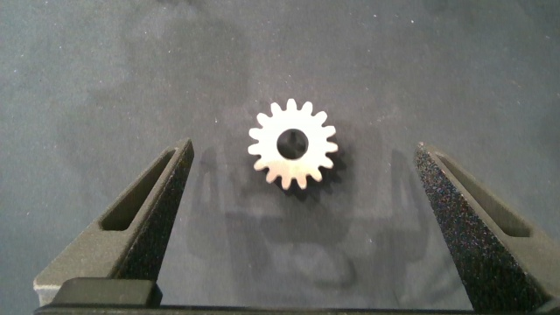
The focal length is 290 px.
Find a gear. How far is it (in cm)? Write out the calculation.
Position in the image: (292, 121)
Edges: (249, 146), (330, 142)
Apparent size = √((330 − 249)² + (146 − 142)²) = 81 px
Real size ≈ 3.9 cm
Distance from the camera = focal length × real size / apparent size = 290 × 3.9 / 81 = 14.0 cm
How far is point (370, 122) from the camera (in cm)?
15.9
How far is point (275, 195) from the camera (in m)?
0.160
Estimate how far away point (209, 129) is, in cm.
15.9
